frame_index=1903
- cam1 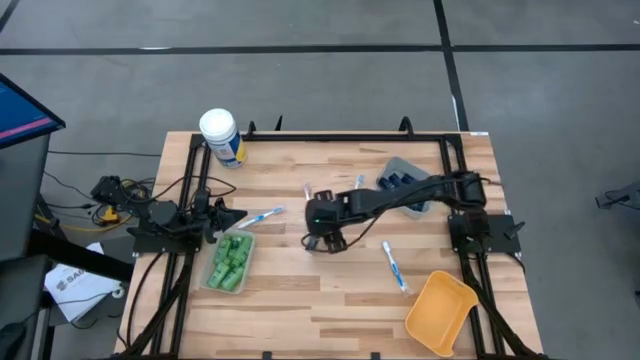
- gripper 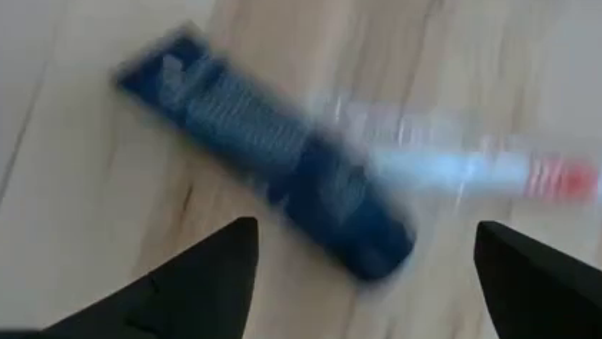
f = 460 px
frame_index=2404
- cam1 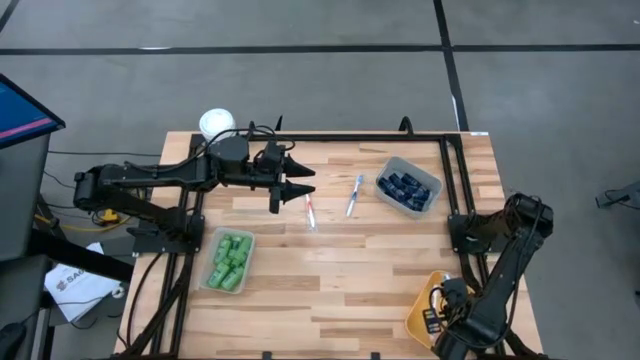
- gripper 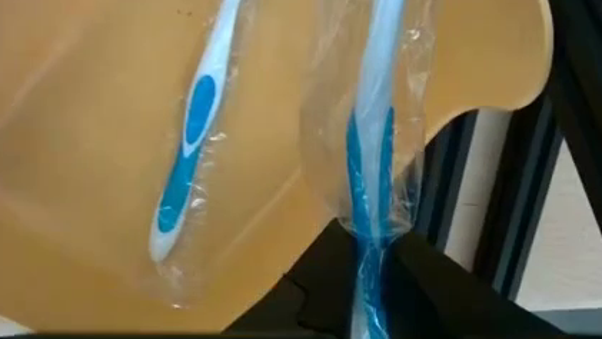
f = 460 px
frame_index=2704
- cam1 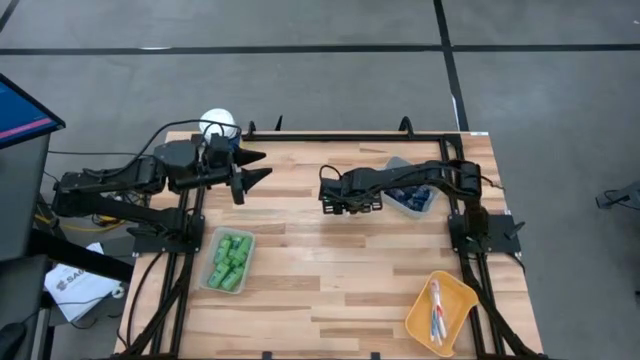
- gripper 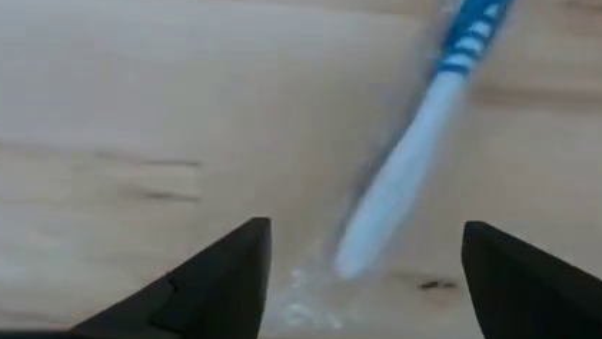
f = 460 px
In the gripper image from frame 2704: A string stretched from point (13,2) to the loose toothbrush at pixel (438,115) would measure 0.117 meters.
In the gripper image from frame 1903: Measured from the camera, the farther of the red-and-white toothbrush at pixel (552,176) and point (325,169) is the red-and-white toothbrush at pixel (552,176).
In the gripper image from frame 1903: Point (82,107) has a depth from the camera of 0.155 meters.
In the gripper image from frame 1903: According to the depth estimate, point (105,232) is 0.157 meters from the camera.
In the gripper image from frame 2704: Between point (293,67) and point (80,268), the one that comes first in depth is point (293,67).
